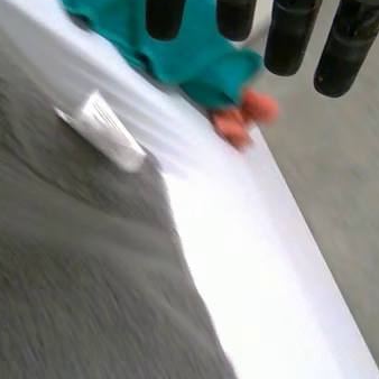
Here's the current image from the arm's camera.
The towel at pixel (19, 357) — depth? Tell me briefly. Close to 16.4 centimeters.
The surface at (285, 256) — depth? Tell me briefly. Close to 50.7 centimeters.
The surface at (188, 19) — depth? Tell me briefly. Close to 49.3 centimeters.
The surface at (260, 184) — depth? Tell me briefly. Close to 58.8 centimeters.
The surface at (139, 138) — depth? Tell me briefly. Close to 36.1 centimeters.
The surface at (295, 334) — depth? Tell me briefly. Close to 40.3 centimeters.
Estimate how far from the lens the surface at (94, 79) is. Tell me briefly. I'd say 35.1 centimeters.
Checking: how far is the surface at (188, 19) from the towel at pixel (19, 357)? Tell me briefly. It's about 42.0 centimeters.
